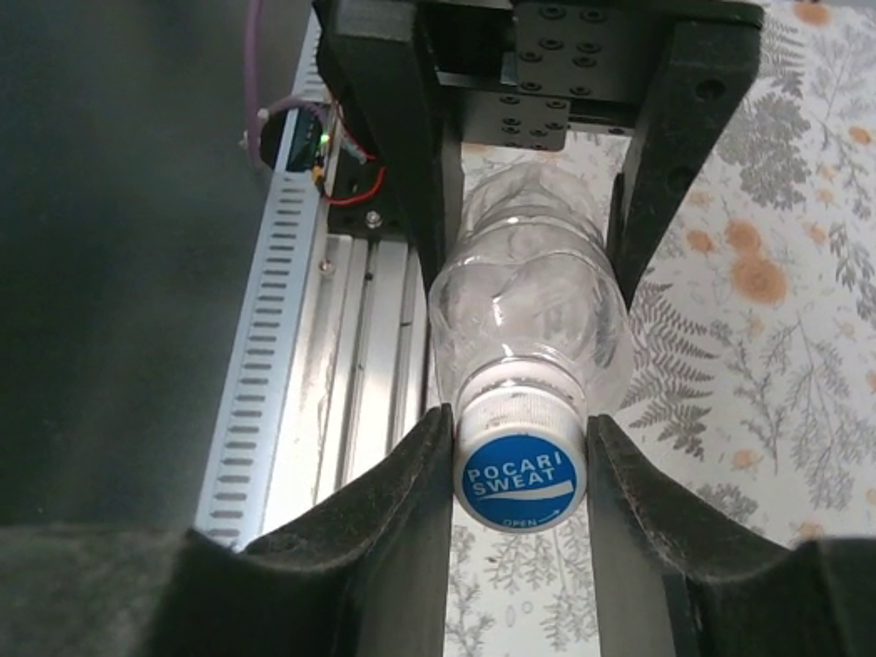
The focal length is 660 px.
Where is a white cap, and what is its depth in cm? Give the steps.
Pixel: (519, 448)
Endpoints: (520, 383), (520, 532)
Apparent span = 532 - 383 = 149 px
Actual span ≈ 3.3 cm
Distance from the camera = focal length * actual span / apparent span = 660 * 3.3 / 149 = 14.6 cm
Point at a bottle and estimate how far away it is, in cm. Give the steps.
Pixel: (525, 306)
Endpoints: (435, 363), (628, 331)
Apparent span = sqrt((628 - 435)^2 + (363 - 331)^2) = 196 px
Actual span ≈ 5.4 cm
Distance from the camera = focal length * actual span / apparent span = 660 * 5.4 / 196 = 18.2 cm
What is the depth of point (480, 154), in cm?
55.9
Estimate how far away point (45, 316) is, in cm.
44.7
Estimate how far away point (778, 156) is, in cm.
59.2
